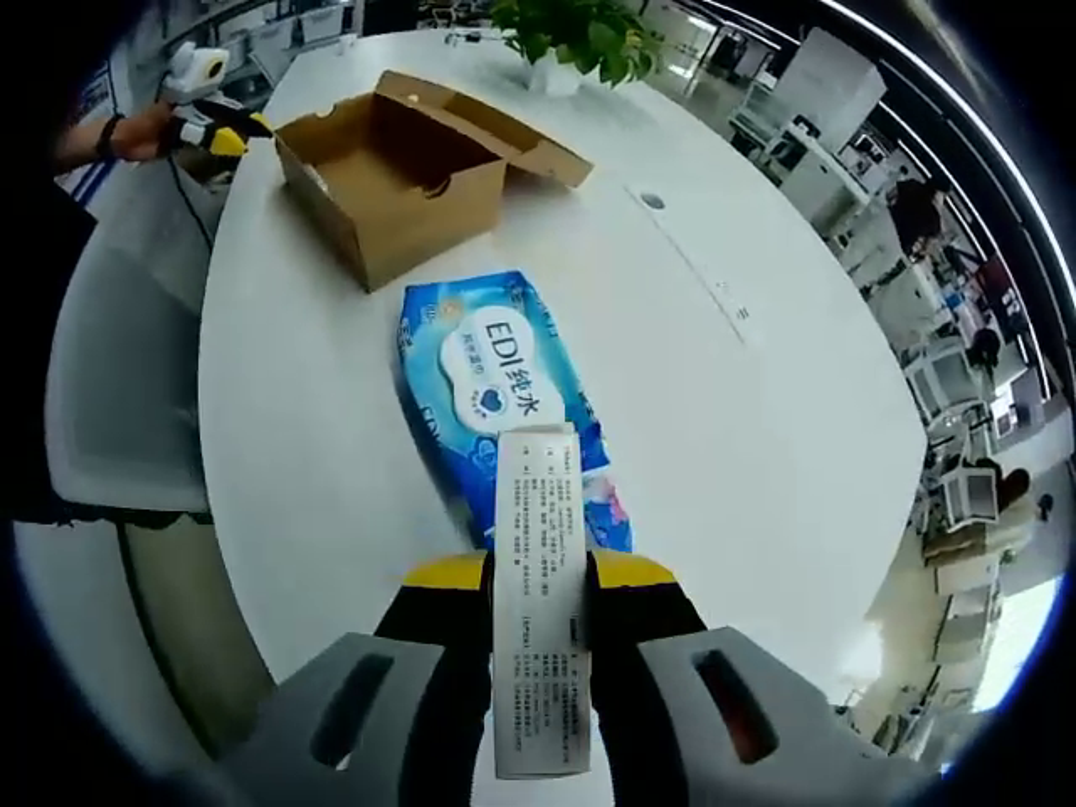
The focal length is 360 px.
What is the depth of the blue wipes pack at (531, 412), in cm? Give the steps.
True size ≈ 10.7 cm
Opposite edges: (441, 453), (583, 390)
Size in the image = √((583 - 441)² + (453 - 390)²) = 155 px
Depth = focal length · true size / size in the image = 360 · 10.7 / 155 = 24.9 cm
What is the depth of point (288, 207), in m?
0.316
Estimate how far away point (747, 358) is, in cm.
36.2
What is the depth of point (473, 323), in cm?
25.5
